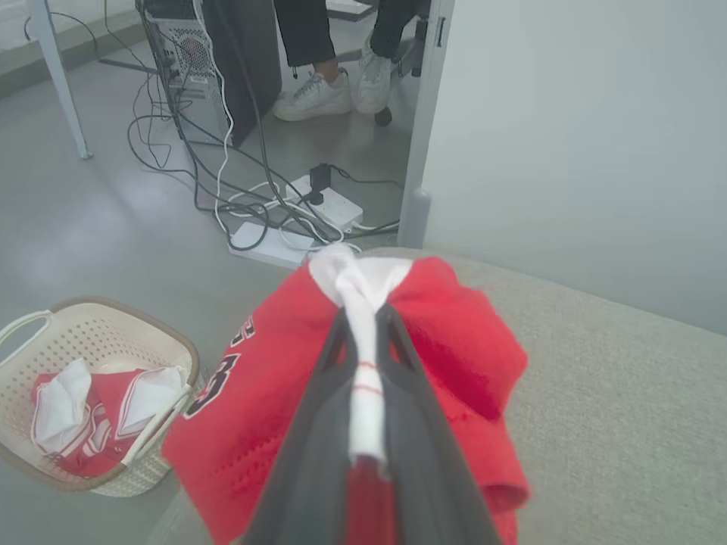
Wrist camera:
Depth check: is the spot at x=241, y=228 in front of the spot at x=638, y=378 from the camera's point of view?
no
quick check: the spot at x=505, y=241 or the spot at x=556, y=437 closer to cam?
the spot at x=556, y=437
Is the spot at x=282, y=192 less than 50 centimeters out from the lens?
no
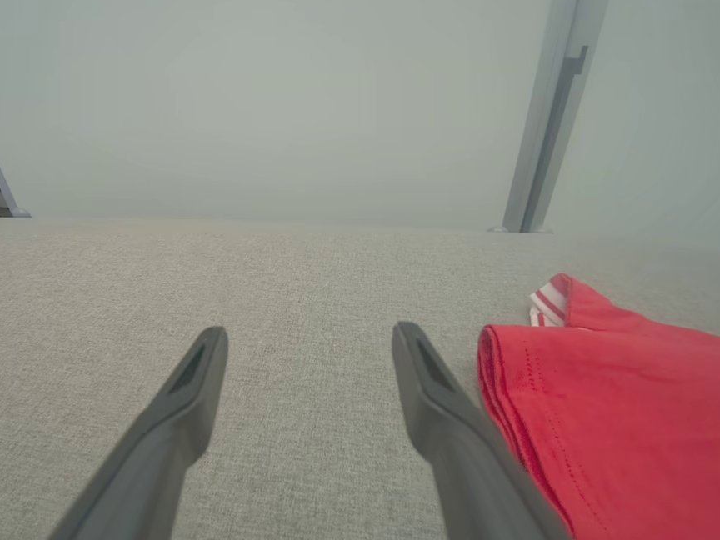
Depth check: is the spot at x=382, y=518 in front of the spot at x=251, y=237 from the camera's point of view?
yes
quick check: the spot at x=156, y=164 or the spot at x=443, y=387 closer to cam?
the spot at x=443, y=387
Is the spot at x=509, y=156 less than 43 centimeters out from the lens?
no
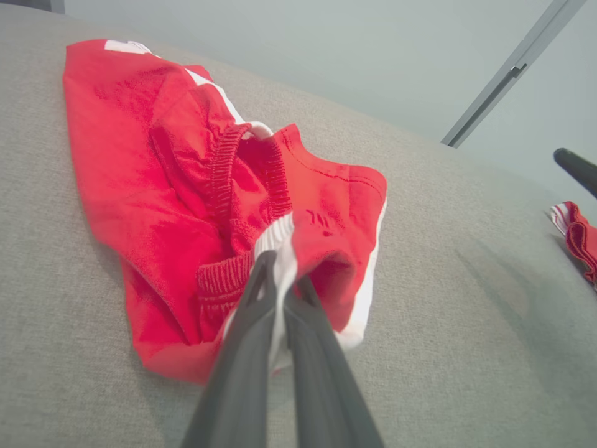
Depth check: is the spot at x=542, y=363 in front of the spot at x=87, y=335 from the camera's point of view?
no
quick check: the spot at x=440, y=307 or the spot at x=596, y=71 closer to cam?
the spot at x=440, y=307
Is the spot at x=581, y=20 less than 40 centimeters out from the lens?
no
